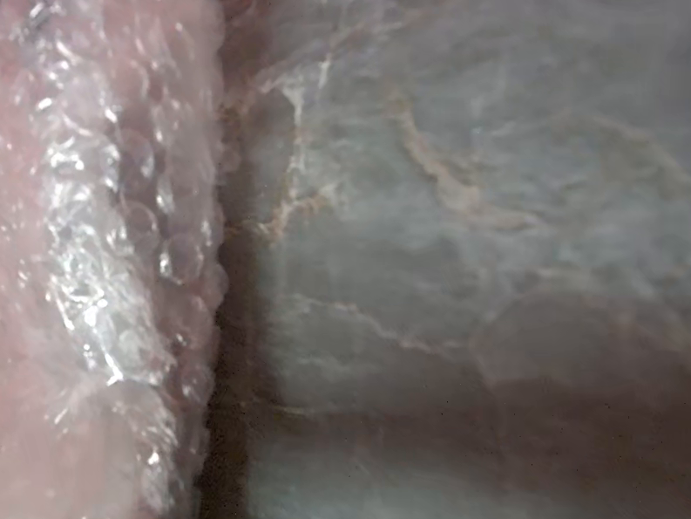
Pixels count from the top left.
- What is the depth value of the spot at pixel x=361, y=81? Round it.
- Relative to the camera, the spot at pixel x=361, y=81 sits at a depth of 0.11 metres.
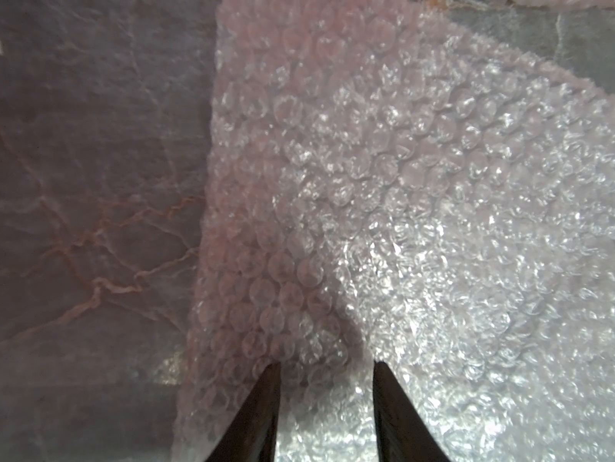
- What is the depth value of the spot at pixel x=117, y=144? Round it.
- Relative to the camera, the spot at pixel x=117, y=144 sits at a depth of 0.09 metres.
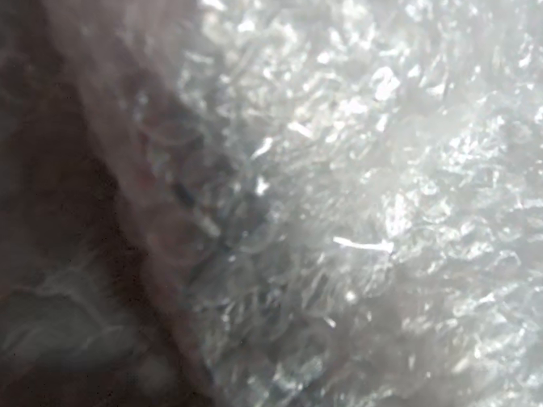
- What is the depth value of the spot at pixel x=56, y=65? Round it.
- Relative to the camera, the spot at pixel x=56, y=65 sits at a depth of 0.10 metres.
